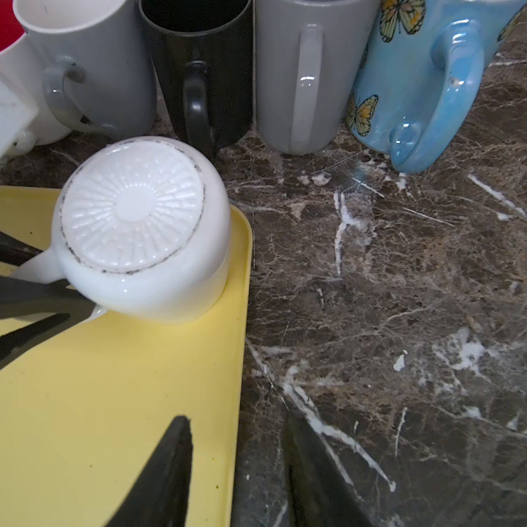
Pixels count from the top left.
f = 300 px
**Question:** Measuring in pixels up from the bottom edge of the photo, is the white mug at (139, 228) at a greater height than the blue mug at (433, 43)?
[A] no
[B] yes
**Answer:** [A]

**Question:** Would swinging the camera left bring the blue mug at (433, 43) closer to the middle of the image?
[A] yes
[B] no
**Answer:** [B]

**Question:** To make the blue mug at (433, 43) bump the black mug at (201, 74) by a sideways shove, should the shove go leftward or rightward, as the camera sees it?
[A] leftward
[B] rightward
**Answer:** [A]

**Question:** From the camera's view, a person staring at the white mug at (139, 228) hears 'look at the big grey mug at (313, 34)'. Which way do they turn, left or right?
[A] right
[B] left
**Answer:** [A]

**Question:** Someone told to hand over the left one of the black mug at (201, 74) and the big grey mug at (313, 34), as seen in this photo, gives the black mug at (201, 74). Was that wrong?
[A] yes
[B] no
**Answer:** [B]

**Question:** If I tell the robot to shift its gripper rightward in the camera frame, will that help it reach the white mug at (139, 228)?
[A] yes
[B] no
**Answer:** [B]

